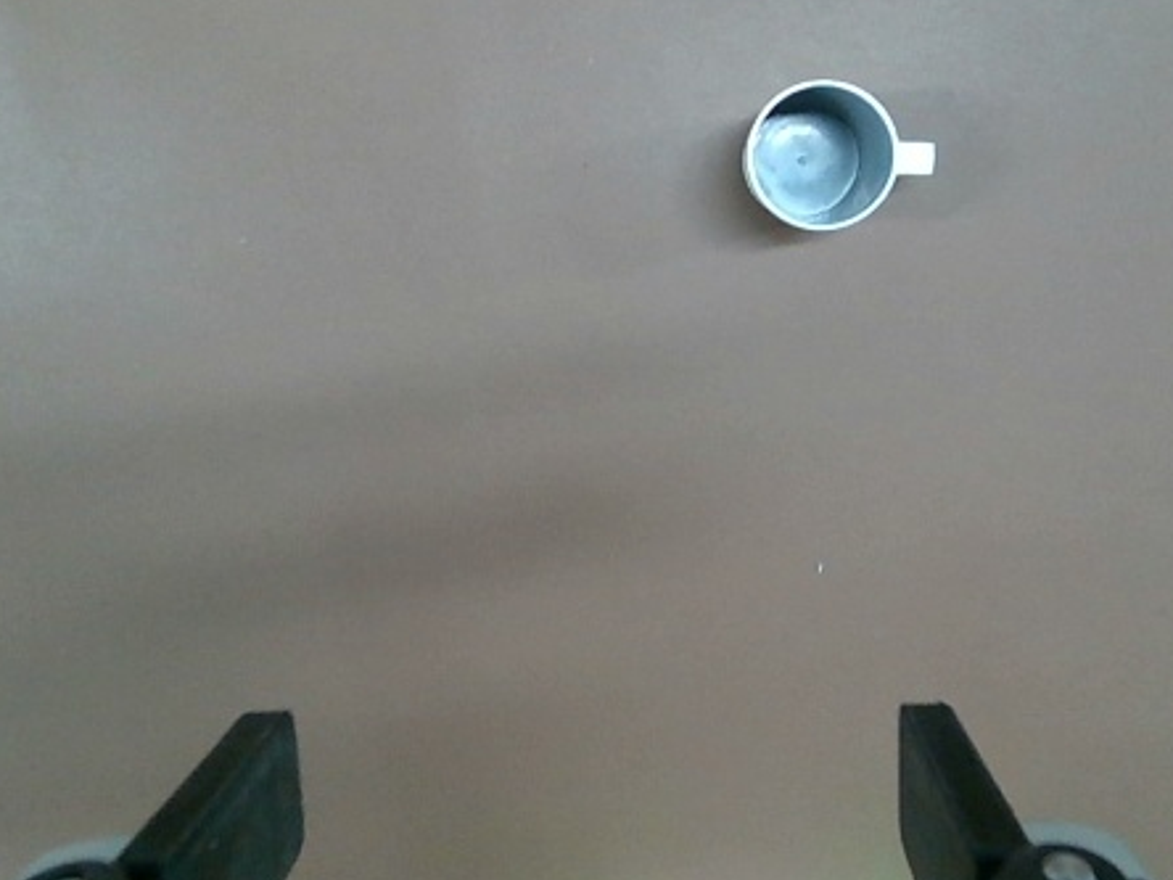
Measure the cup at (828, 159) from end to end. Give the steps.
True size ≈ 9.8 cm
Endpoints: (764, 107), (881, 202)
Size in pixels = sqrt((881 - 764)^2 + (202 - 107)^2) = 151 px
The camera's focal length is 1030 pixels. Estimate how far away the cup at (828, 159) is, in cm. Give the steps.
Depth = focal length * true size / size in pixels = 1030 * 9.8 / 151 = 66.8 cm
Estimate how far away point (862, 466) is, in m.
0.690
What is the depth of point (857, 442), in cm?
68.7
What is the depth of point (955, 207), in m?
0.660
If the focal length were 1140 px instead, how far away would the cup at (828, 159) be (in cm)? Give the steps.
Depth = focal length * true size / size in pixels = 1140 * 9.8 / 151 = 74.0 cm
